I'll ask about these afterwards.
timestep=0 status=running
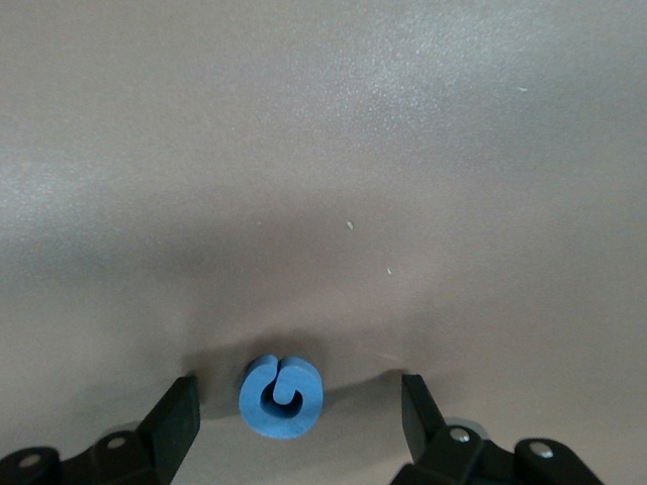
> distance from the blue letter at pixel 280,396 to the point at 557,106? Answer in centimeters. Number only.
14.1
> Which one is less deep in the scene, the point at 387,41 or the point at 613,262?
point at 387,41
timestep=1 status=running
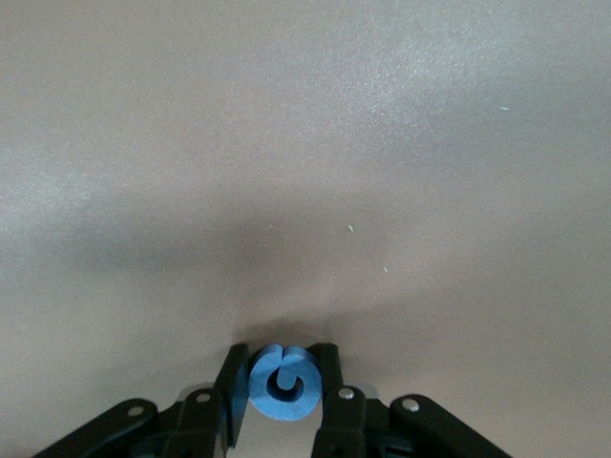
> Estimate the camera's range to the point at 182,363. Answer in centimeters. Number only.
15.5
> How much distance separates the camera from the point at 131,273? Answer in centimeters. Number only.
14.8
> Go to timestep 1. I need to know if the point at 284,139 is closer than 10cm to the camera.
No
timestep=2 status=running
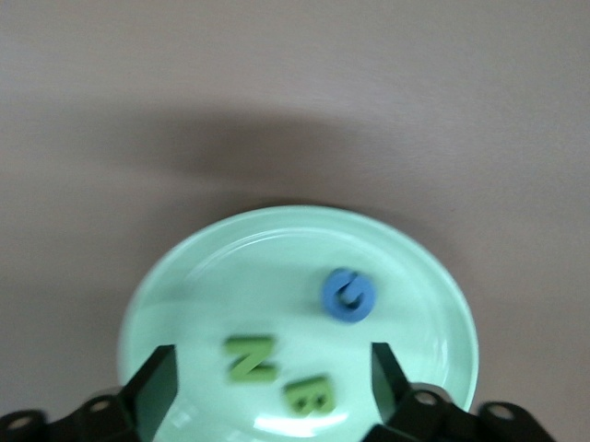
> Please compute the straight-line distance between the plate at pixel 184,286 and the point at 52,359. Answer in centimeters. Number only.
11.2
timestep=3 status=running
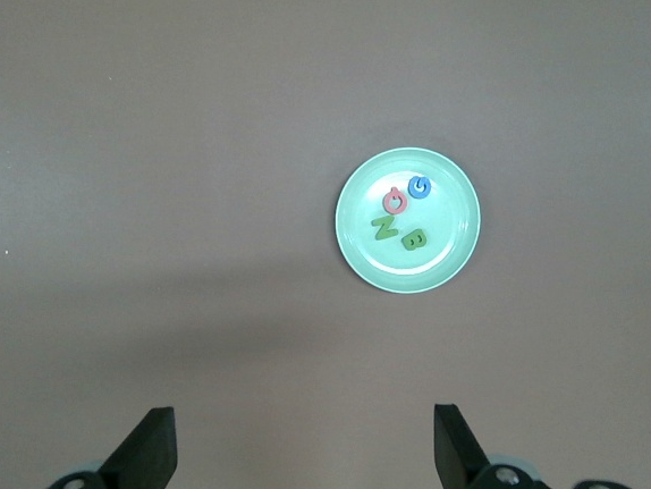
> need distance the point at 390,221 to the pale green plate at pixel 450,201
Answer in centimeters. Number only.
8.8
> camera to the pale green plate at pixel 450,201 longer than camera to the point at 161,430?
Yes
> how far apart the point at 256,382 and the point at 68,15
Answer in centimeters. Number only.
55.8
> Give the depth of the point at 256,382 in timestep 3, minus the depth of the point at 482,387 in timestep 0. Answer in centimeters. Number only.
48.1
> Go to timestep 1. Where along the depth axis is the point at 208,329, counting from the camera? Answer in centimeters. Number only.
15.3
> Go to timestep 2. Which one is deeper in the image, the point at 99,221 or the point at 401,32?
point at 99,221
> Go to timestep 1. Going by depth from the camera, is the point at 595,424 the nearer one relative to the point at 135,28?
No
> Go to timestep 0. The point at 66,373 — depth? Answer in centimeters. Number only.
14.3
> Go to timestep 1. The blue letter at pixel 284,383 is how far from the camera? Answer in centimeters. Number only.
15.0
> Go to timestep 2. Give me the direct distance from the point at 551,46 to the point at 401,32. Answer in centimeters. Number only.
7.4
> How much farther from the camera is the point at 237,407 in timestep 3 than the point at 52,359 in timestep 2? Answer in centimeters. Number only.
40.8
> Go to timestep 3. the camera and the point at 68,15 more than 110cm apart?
No
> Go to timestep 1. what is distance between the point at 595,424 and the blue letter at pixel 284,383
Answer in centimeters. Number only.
14.3
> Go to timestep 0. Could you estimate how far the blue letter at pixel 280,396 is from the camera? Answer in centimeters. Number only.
14.1
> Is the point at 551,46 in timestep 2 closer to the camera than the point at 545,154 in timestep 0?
No
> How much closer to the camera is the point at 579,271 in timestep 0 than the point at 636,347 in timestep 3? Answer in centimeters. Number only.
48.8
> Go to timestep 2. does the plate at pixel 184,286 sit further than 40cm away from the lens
No
